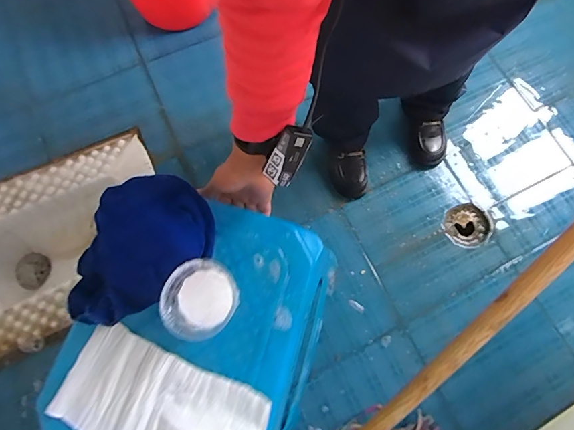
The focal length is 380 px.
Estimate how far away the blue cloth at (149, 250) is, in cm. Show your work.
Endpoints: (137, 176), (136, 313)
Real size ≈ 15.3 cm
Size in pixels = sqrt((137 - 136)^2 + (313 - 176)^2) = 137 px
Distance = focal length * real size / size in pixels = 380 * 15.3 / 137 = 42.4 cm
